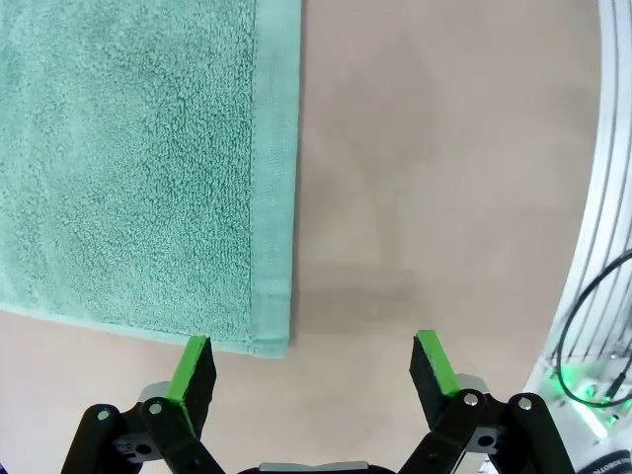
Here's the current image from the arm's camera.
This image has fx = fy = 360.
Estimate depth: the bare table at x=444, y=148. Answer in cm. Round it. Spell it out.
=> Fifteen centimetres
How far is the bare table at x=444, y=148 to the point at x=482, y=403, in cm? Round it. Spell it out.
=> Ten centimetres
I'd like the distance from the camera to the point at x=513, y=305. Answer in cm. Round it. Spell it out.
=> Seventeen centimetres
Which lies at the greater depth: the point at x=482, y=403 or the point at x=341, y=117?
=> The point at x=341, y=117
So how far is the point at x=556, y=118 from the point at x=513, y=305, in cm? Round it. Spell it out.
=> Ten centimetres
checking depth order, the point at x=509, y=336 or the point at x=556, y=118 nearer the camera?
=> The point at x=556, y=118
distance camera the point at x=508, y=278
Answer in cm. Round it. Spell it out.
=> Sixteen centimetres
